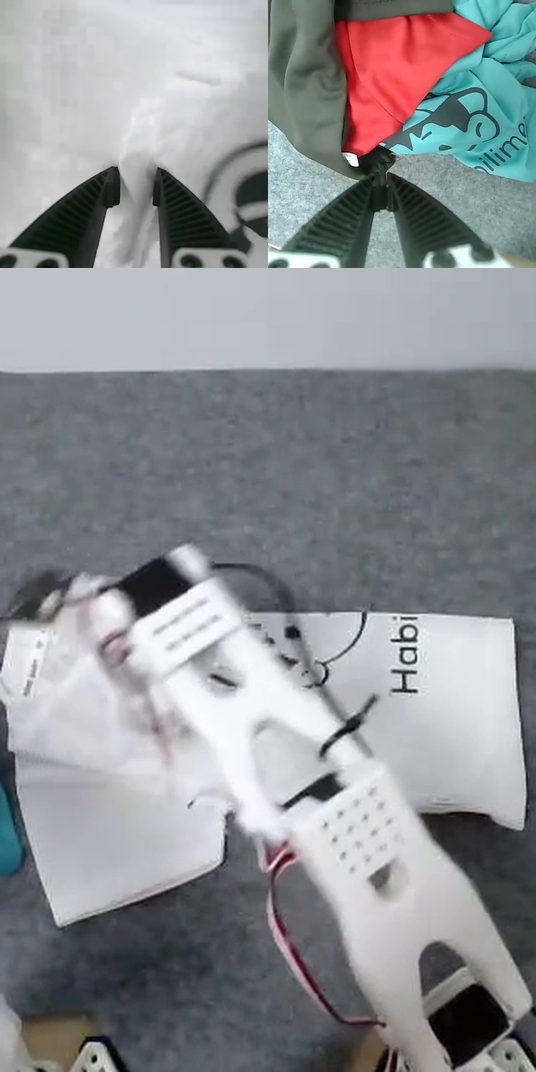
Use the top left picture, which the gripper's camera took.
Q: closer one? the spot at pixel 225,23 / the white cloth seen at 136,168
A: spot at pixel 225,23
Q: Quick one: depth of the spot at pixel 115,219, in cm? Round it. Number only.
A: 14
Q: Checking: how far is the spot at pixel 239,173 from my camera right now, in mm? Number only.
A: 124
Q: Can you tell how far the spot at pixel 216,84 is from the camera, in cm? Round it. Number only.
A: 11
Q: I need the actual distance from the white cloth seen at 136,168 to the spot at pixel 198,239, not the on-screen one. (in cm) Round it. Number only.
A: 5
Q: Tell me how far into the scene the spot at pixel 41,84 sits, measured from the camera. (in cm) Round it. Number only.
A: 11
